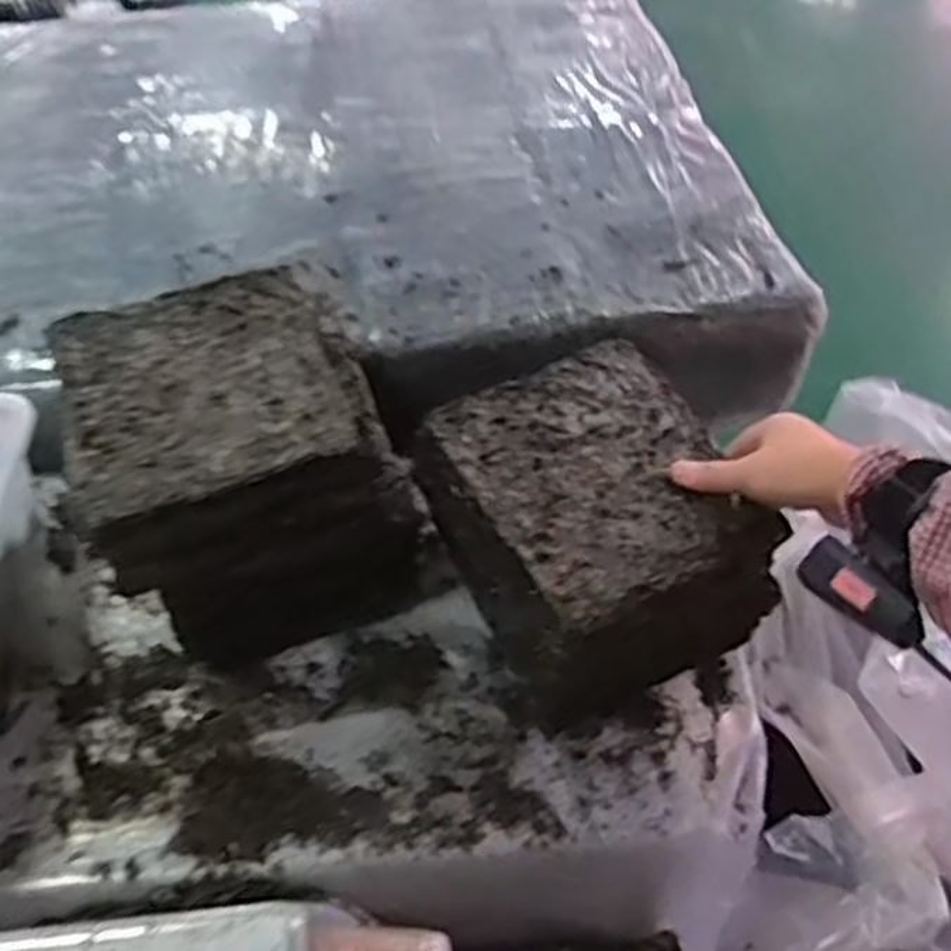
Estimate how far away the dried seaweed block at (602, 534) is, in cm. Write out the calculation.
Edge pixels: (543, 368), (682, 672)
Physical size ≈ 23.6 cm
Apparent size = √((682 − 543)² + (672 − 368)²) = 334 px
Focal length ≈ 1000 px
Distance = focal length × physical size / apparent size = 1000 × 23.6 / 334 = 70.7 cm
